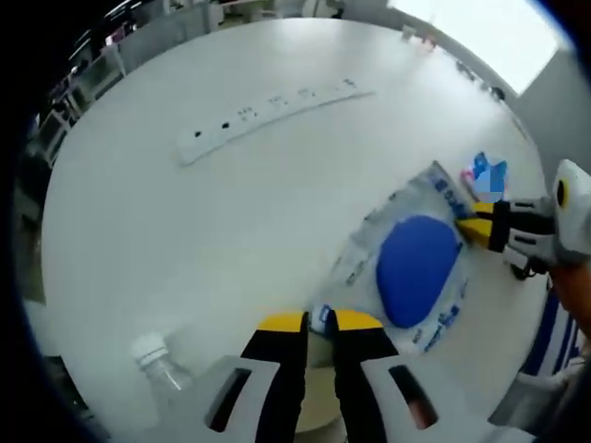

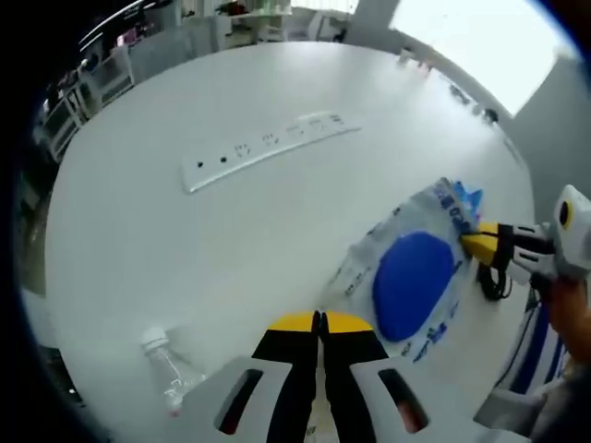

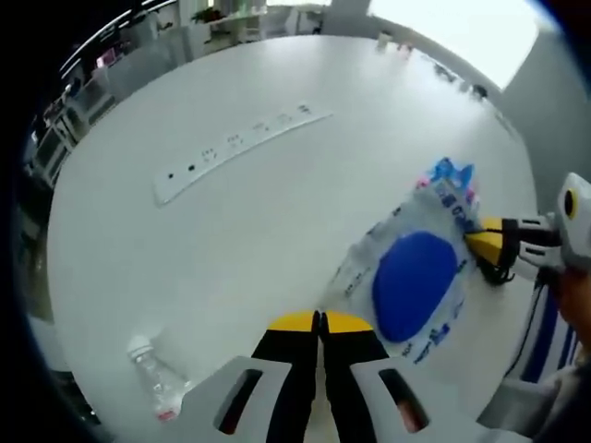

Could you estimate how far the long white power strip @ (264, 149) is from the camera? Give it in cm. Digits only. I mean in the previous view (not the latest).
24.9
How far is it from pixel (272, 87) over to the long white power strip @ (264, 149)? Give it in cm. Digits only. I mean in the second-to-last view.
20.2
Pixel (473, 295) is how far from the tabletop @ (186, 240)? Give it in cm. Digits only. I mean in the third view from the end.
30.2
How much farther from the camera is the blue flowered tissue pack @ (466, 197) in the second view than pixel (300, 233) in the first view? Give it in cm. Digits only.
11.7
